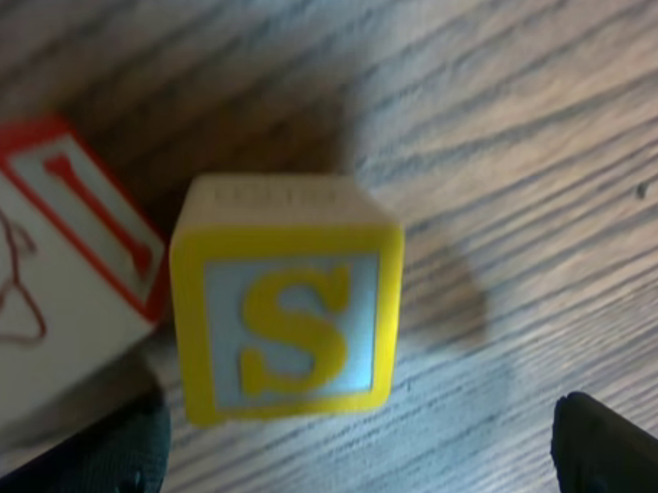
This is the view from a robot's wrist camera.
distance from camera to the surface at (x=489, y=443)? Answer in a sentence.
That's 11.9cm.
Please tell me the depth of the surface at (x=420, y=469) as seen from the camera. Tell me briefly.
11.8cm or so.
Straight-line distance, the surface at (x=489, y=443) to the surface at (x=272, y=374)? Tell me briefly.
About 7.9cm apart.
Camera distance of the surface at (x=272, y=374)? Tell me briefly.
Around 6.7cm.
Would the surface at (x=563, y=248) be farther from the viewpoint than the surface at (x=126, y=65)?
Yes
what depth is the surface at (x=64, y=116) at
Tell me briefly.
Depth: 7.8cm.
Looking at this photo, what's the depth of the surface at (x=474, y=172)? Answer in a sentence.
That's 9.3cm.
Can you estimate how far the surface at (x=64, y=116) is from the surface at (x=420, y=469)? Tell me briefly.
About 11.0cm.
